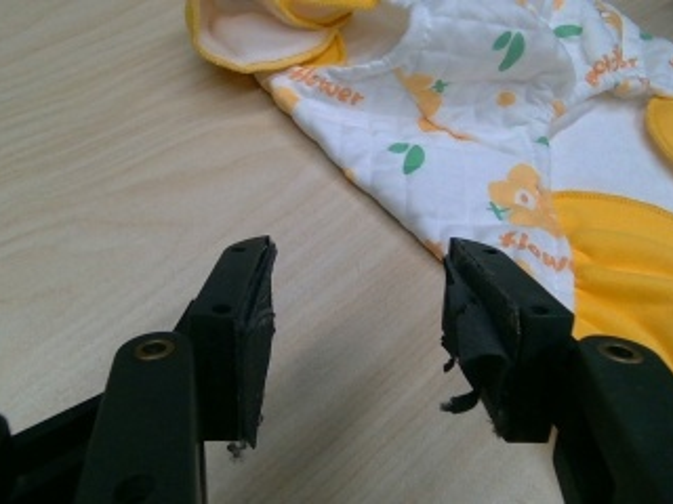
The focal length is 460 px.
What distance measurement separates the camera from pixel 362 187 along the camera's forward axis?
0.524 ft

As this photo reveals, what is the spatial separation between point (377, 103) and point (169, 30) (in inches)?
3.98

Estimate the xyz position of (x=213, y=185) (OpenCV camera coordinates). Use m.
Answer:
(-0.042, -0.023, 0.156)

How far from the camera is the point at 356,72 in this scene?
169 millimetres

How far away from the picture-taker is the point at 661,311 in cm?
14.1

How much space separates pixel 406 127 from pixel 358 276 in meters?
0.065

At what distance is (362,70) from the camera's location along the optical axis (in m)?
0.167

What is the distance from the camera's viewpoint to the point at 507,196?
162 mm

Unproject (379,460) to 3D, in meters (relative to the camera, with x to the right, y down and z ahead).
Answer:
(0.011, 0.053, 0.116)

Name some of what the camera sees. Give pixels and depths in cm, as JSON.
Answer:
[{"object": "garment", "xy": [528, 135], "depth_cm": 18.0}]

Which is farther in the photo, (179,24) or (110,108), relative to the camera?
(179,24)

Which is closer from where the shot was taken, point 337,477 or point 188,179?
point 337,477

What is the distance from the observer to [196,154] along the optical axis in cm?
16.2

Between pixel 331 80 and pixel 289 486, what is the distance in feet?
0.457

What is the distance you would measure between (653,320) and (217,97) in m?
0.169

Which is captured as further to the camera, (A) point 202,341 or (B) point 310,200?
(B) point 310,200

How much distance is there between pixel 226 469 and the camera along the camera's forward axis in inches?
4.35

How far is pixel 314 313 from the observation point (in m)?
0.136
